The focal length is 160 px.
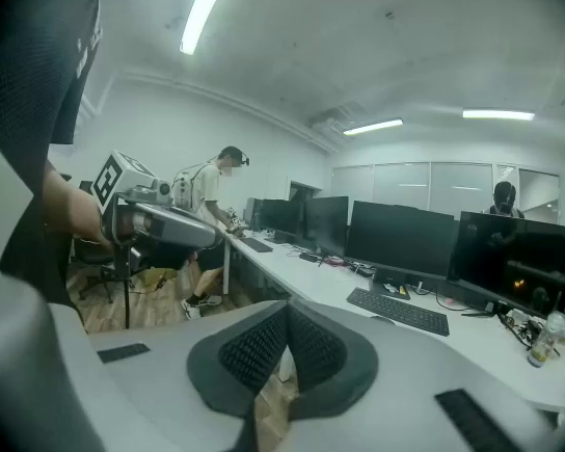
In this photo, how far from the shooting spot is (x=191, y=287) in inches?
69.66

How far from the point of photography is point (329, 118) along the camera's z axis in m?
3.111

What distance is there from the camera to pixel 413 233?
2.087 feet

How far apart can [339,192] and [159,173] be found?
386.9 cm

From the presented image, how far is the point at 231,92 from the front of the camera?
2.203m

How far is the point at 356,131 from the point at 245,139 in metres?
2.265

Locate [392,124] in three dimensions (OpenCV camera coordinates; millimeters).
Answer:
(1964, -1833, 2153)

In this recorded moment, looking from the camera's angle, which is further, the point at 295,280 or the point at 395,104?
the point at 395,104

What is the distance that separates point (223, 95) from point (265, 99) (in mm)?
945

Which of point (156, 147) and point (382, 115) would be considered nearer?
point (156, 147)

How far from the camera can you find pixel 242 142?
109.49 inches

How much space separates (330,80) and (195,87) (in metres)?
2.352

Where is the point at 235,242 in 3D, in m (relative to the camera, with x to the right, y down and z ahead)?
(-0.421, 0.149, 1.368)

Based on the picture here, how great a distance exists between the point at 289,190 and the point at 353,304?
10.486ft

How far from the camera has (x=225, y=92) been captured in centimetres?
214.2

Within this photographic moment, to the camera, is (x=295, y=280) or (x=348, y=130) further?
(x=348, y=130)

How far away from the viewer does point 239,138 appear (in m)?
2.731

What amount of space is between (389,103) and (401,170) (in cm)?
145.1

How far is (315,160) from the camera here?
12.778 ft

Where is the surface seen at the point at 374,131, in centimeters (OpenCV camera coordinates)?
(223.9, -231.4, 313.2)

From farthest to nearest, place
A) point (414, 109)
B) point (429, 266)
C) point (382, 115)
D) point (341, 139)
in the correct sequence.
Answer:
1. point (341, 139)
2. point (382, 115)
3. point (414, 109)
4. point (429, 266)

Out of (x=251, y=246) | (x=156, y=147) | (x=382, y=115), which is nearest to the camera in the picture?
(x=251, y=246)

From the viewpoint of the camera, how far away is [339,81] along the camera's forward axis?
2125 millimetres
